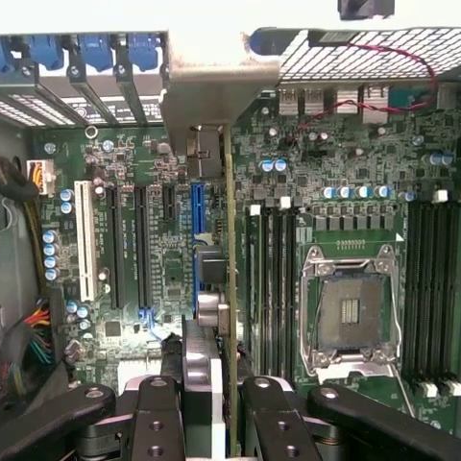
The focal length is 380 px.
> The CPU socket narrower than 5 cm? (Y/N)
N.
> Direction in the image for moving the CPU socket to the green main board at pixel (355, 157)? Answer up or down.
up
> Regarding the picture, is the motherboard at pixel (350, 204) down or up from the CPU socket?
up
